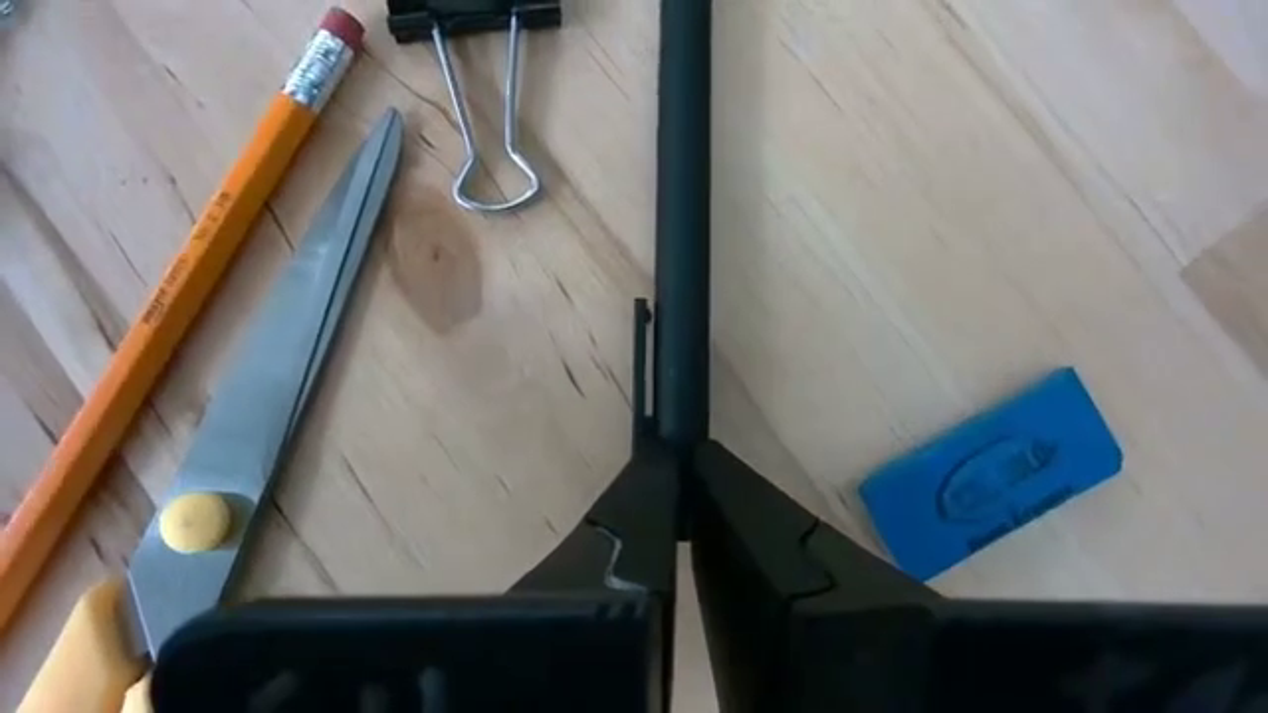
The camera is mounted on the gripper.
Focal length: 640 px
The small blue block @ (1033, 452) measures 2.0 cm across.
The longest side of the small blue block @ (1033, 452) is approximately 4.5 cm.
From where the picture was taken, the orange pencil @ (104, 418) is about 10.8 cm away.
